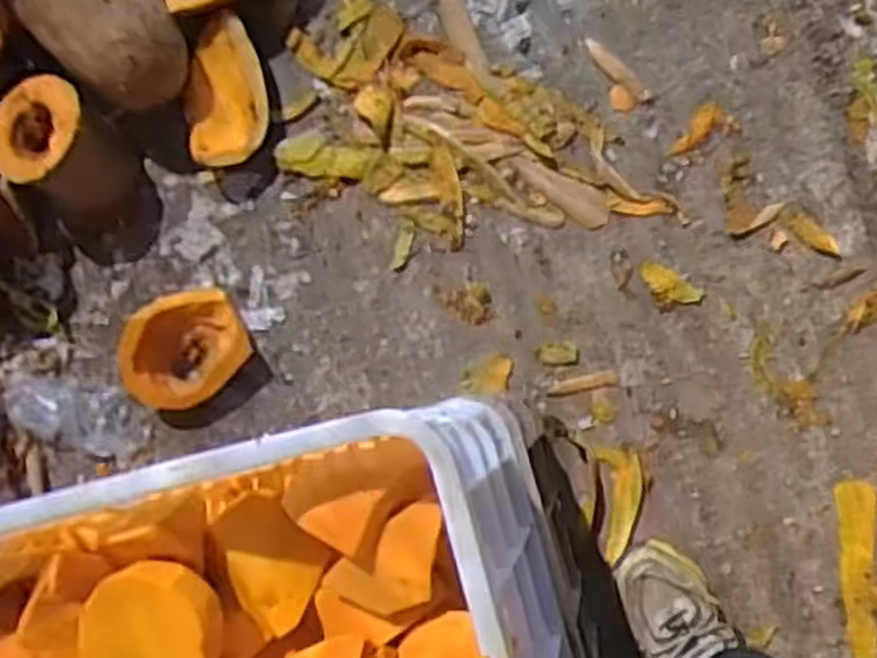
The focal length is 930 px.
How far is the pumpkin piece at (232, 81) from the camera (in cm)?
108.9
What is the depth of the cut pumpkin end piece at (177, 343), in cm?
106.5
